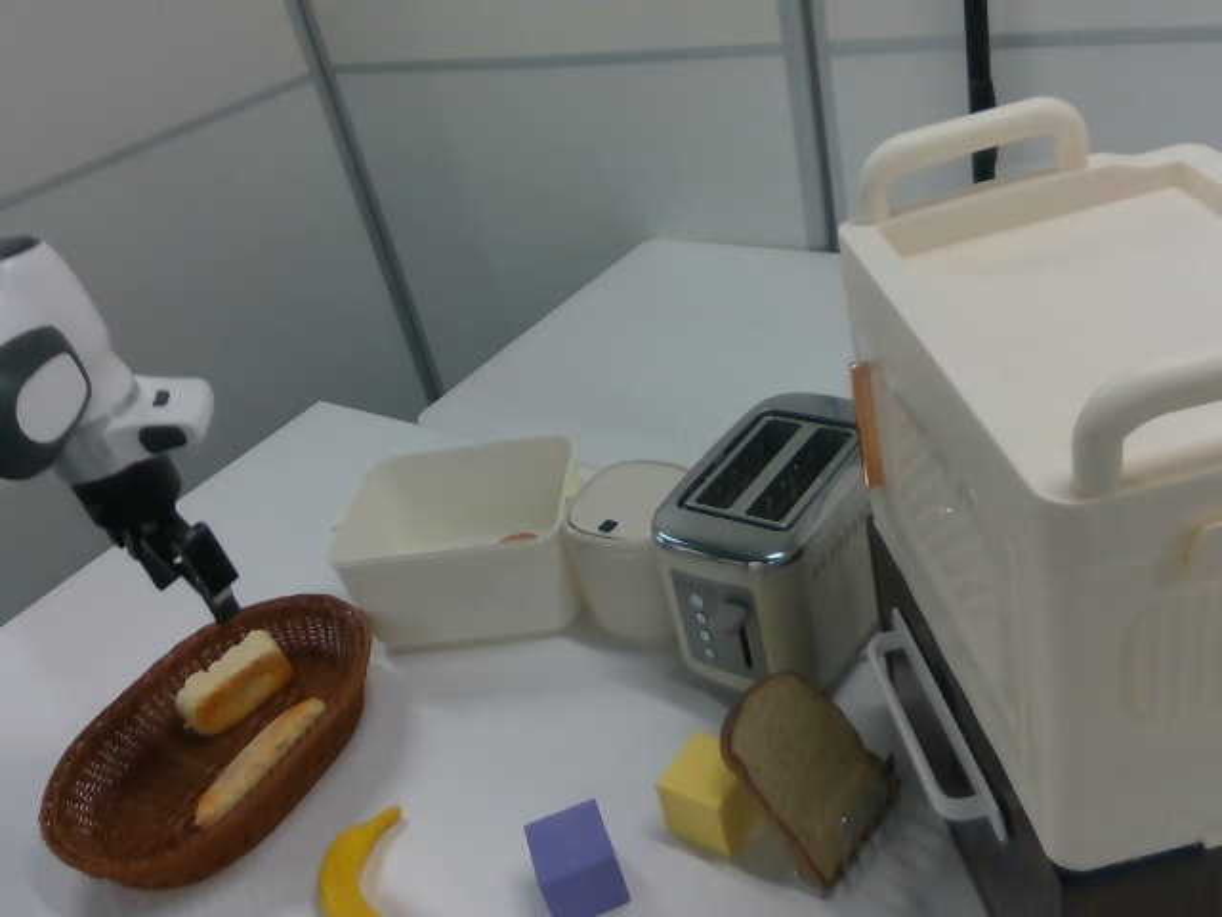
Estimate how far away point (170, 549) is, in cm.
94.4
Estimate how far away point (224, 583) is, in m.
0.945
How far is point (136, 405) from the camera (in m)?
0.881
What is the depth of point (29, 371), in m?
0.765
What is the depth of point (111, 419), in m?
0.865
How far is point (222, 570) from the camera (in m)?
0.951
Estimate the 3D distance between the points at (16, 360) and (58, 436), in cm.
5.7
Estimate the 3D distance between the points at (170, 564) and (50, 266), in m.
0.260
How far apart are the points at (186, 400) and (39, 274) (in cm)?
14.1
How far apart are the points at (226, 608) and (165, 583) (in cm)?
10.1
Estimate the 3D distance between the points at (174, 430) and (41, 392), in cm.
11.8
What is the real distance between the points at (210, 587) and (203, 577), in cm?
1.1
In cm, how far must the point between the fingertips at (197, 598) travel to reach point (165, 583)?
4.3
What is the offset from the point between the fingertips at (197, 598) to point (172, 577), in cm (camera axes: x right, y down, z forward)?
-3.1, -1.6, 2.6
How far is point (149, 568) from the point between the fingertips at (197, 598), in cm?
5.1
